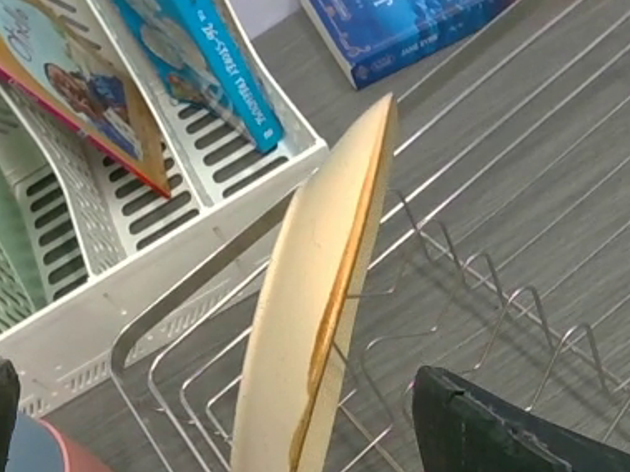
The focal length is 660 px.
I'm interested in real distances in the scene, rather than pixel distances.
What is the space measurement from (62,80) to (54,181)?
143 millimetres

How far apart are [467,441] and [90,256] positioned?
0.331 meters

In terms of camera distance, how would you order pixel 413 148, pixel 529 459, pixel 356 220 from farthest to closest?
pixel 413 148 → pixel 356 220 → pixel 529 459

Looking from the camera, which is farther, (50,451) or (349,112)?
(349,112)

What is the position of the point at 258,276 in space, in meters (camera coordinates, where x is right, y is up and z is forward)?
(-0.039, -0.028, 0.442)

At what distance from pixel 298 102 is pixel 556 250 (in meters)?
0.243

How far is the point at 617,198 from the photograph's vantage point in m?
0.417

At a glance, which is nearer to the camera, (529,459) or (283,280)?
(529,459)

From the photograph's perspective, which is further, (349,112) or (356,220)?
(349,112)

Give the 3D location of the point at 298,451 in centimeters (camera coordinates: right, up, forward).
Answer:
(-0.4, -5.7, 16.9)

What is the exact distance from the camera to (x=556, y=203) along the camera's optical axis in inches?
16.82

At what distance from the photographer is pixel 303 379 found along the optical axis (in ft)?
0.551

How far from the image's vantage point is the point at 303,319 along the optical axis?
17.5 cm

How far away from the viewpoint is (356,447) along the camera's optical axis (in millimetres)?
367

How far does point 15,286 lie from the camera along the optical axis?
46.4cm

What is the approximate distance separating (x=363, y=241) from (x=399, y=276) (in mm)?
251

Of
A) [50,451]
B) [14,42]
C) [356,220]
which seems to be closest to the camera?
[356,220]

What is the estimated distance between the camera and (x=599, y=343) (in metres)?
0.368

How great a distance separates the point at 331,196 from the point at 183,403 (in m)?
0.268

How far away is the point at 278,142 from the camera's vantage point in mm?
521

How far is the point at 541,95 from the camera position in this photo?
18.95 inches

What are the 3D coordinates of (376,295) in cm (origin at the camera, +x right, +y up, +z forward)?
(3.8, -3.8, 42.1)

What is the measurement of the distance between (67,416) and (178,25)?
279 mm
